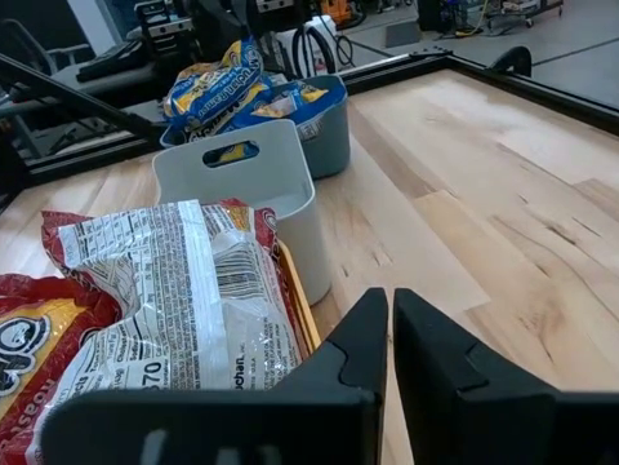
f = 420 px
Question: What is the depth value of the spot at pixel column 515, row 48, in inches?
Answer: 23

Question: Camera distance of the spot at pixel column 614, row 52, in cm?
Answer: 331

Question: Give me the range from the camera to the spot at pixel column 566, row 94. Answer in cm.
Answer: 47

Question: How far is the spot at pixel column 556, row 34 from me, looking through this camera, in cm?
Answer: 399

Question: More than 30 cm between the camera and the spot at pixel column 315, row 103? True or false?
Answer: True

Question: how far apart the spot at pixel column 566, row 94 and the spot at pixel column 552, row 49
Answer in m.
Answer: 4.05

